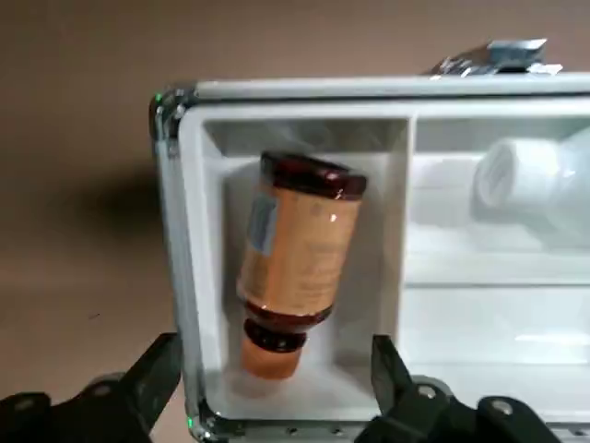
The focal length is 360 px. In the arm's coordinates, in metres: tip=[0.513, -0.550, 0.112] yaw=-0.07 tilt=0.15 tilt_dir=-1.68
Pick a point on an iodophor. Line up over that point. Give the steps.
Iodophor: at (300, 249)
Where the gripper would land: (277, 342)
Gap right in the image ≈ 0.011 m
Gap up in the image ≈ 0.047 m
Image right, in the arm's axes = (cos(yaw), sin(yaw)) = (cos(-0.07), sin(-0.07)) = (0.998, -0.070)
Image up, in the arm's axes = (-sin(yaw), cos(yaw)) = (0.070, 0.998)
Move = gap right × image right + gap up × image up = 0.011 × (0.998, -0.070) + 0.047 × (0.070, 0.998) = (0.014, 0.046) m
New position = tip + move = (0.513, -0.550) + (0.014, 0.046) = (0.527, -0.504) m
Length of the move = √(0.014² + 0.046²) = 0.048 m
Lined up to begin with (within 0.02 m)? 0.048 ≥ 0.02, so no
